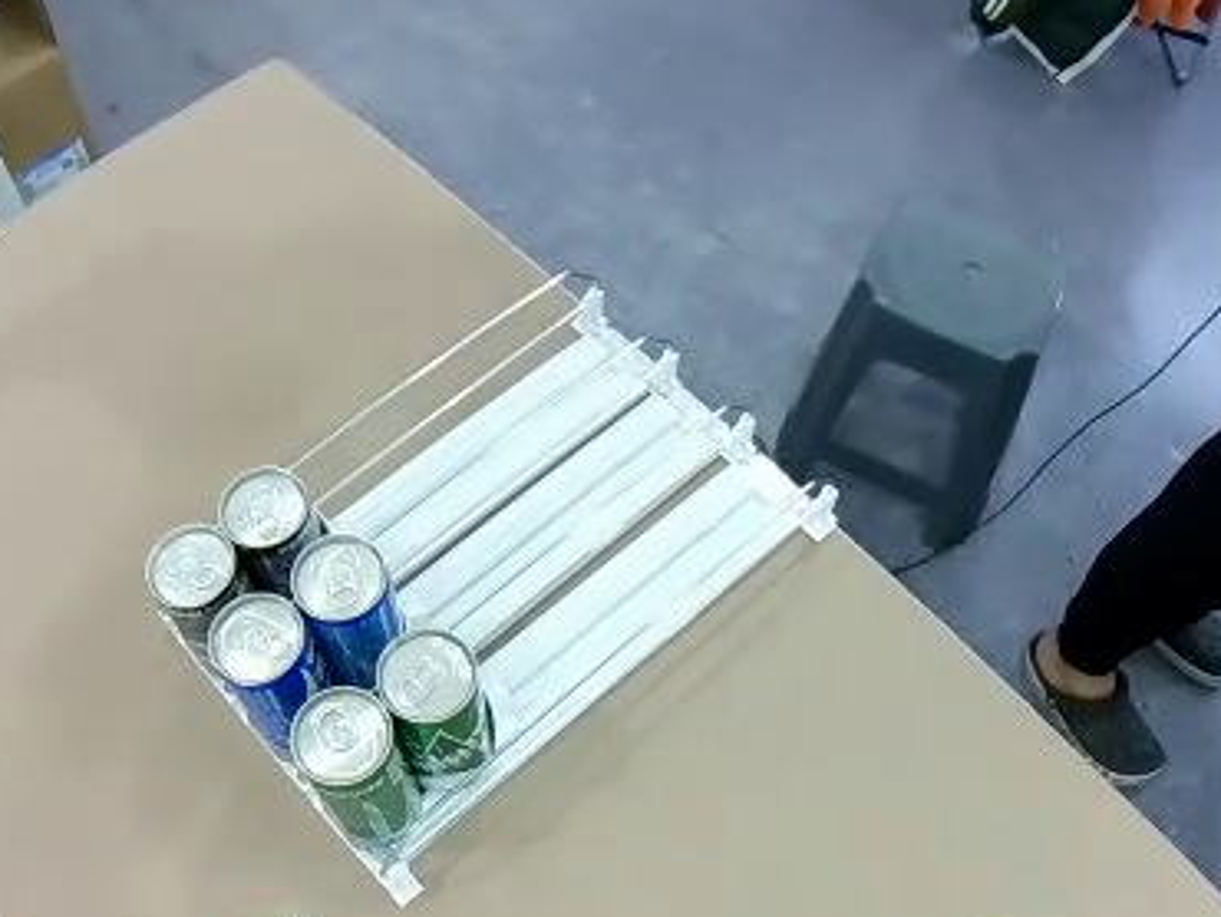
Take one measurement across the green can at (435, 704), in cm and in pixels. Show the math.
Physical size ≈ 4.5 cm
Endpoints: (395, 716), (481, 692)
Size in pixels = √((481 - 395)² + (716 - 692)²) = 89 px
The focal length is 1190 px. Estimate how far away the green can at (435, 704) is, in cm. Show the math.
Distance from the camera = focal length · physical size / size in pixels = 1190 · 4.5 / 89 = 60.2 cm
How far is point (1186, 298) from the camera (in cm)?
206.0
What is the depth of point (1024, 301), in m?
1.474
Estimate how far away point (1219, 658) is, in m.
1.710
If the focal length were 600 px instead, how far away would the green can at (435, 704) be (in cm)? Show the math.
Distance from the camera = focal length · physical size / size in pixels = 600 · 4.5 / 89 = 30.3 cm
